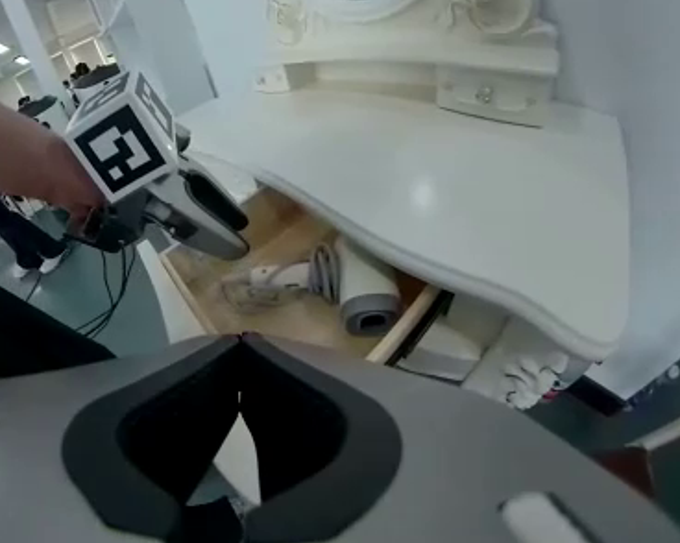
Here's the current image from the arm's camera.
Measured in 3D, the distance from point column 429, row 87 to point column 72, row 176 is 57.2 cm.
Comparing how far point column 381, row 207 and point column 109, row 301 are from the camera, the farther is point column 109, row 301.
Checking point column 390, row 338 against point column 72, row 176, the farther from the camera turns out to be point column 390, row 338.
